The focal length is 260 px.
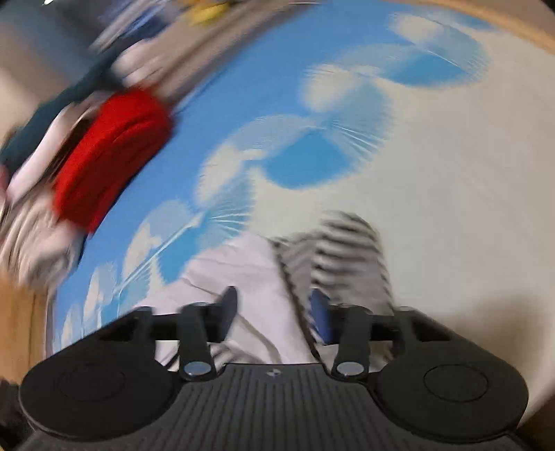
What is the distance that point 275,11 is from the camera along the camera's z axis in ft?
3.049

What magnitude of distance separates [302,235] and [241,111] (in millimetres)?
408

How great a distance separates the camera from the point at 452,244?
0.210 metres

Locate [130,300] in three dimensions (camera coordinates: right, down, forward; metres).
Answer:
(-0.317, 0.144, 0.490)

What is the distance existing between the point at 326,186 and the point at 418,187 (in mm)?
119

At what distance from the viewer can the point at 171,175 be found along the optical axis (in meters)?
0.629

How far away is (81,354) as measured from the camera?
0.050 metres

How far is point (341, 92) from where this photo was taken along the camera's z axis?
39.9 centimetres

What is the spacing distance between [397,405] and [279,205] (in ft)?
1.079

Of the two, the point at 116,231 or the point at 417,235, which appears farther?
the point at 116,231

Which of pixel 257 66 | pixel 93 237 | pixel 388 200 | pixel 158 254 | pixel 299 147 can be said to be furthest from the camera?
pixel 93 237

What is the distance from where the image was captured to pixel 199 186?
51.1cm

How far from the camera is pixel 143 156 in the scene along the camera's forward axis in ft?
2.545

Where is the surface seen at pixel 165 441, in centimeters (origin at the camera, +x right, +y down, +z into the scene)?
(-2.0, 3.8, 3.3)

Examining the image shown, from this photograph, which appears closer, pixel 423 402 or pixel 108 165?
pixel 423 402

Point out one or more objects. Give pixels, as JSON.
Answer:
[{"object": "garment", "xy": [333, 250]}]

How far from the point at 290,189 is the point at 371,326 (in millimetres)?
300

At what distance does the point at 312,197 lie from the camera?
0.335m
